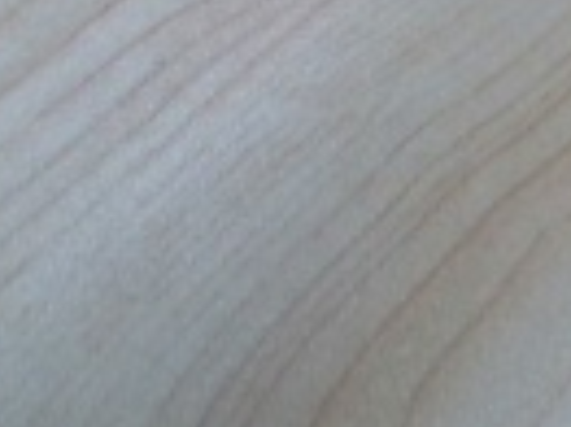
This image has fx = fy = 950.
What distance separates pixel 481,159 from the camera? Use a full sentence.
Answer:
From the viewpoint of this photo, pixel 481,159 is 5 in away.
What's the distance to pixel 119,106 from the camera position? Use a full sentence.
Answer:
Pixel 119,106 appears at a camera distance of 5 in.
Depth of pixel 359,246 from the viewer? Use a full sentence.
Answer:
The range from the camera to pixel 359,246 is 4 in.
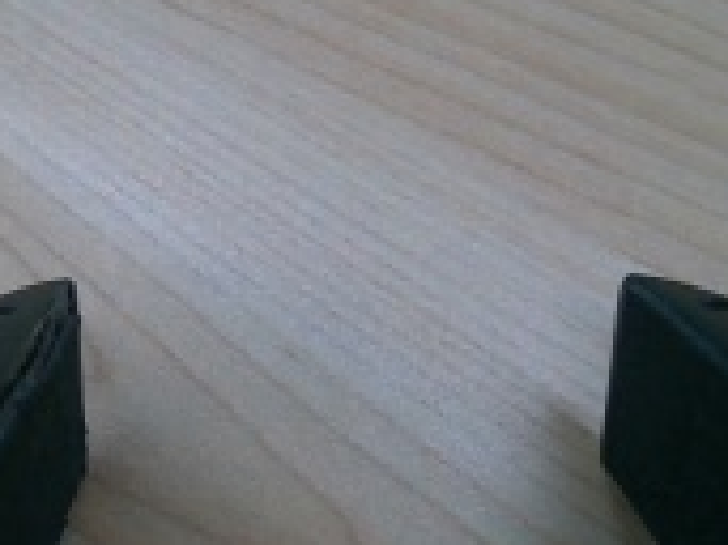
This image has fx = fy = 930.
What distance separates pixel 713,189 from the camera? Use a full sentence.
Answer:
From the viewpoint of this photo, pixel 713,189 is 5 in away.
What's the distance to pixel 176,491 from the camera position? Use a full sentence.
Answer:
Pixel 176,491 appears at a camera distance of 4 in.
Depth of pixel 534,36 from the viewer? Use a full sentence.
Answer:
The range from the camera to pixel 534,36 is 6 in.
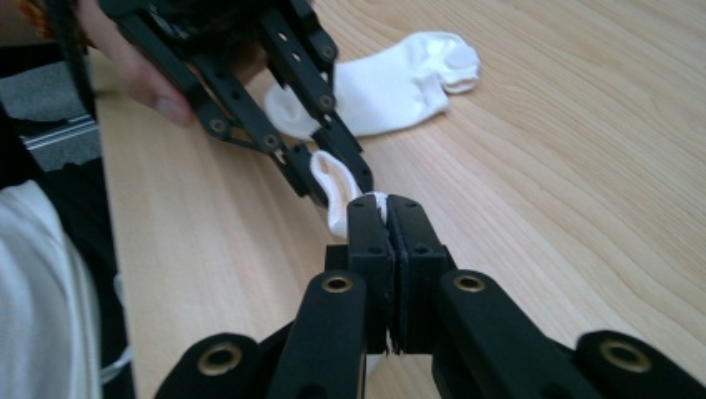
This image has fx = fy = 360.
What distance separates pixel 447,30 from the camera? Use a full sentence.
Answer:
From the viewpoint of this photo, pixel 447,30 is 12 in away.
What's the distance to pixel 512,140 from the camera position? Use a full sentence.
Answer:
Pixel 512,140 appears at a camera distance of 9 in.
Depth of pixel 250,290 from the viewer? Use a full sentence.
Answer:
The range from the camera to pixel 250,290 is 7 in.
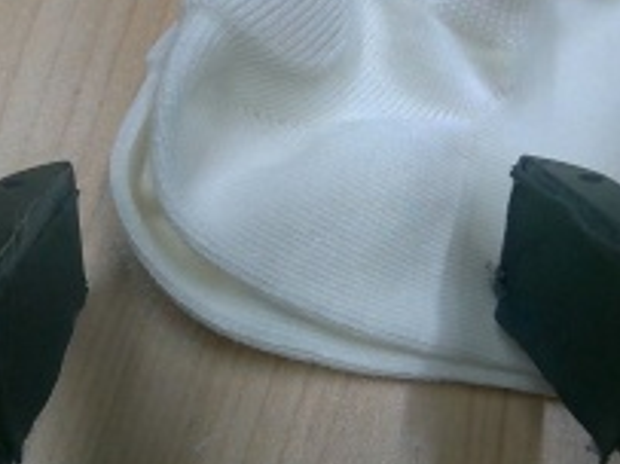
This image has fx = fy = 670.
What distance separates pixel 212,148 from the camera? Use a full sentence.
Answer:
From the viewpoint of this photo, pixel 212,148 is 4 in away.
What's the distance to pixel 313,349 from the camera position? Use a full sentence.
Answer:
Pixel 313,349 appears at a camera distance of 4 in.
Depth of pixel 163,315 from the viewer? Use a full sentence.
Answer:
The range from the camera to pixel 163,315 is 4 in.
